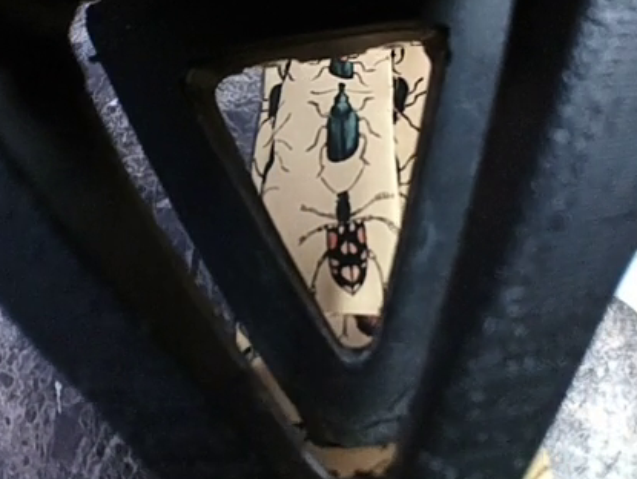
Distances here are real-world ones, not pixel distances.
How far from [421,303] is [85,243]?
0.171 feet

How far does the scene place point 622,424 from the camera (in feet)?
0.329

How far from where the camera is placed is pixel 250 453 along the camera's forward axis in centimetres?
3.4

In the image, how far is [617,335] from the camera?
0.370 ft

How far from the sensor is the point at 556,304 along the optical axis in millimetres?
26

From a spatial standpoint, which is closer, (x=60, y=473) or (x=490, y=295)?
(x=490, y=295)

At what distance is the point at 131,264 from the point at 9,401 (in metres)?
0.118

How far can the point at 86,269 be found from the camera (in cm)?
2.8

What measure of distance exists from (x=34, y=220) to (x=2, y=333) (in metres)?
0.131

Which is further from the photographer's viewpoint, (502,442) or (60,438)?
(60,438)

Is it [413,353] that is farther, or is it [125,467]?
[125,467]

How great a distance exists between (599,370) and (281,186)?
0.091 metres

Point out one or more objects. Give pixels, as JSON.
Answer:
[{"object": "tie", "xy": [341, 169]}]

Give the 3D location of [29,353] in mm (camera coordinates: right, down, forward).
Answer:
(-78, 31, 125)

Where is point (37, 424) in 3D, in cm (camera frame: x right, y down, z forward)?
(-7.0, 4.7, 11.4)

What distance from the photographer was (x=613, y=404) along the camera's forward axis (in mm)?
103

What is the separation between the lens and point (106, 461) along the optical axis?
0.108 meters

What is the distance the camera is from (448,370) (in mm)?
30
